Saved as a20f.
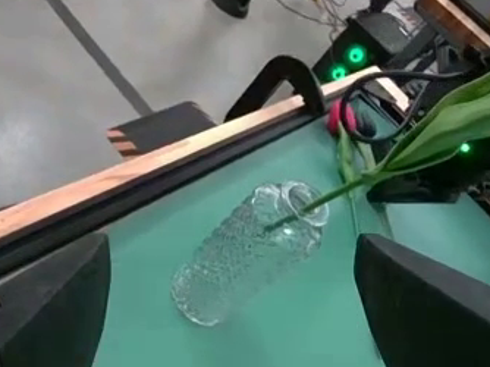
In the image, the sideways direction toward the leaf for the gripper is right.
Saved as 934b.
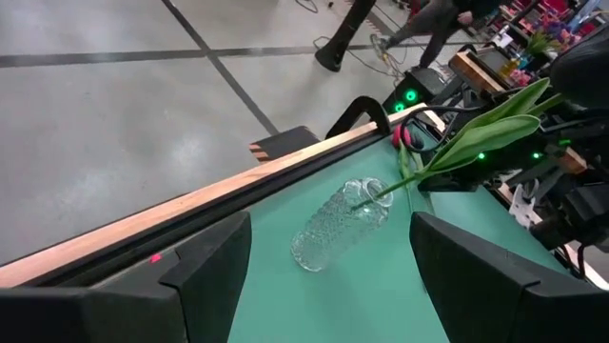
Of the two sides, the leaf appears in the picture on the right.
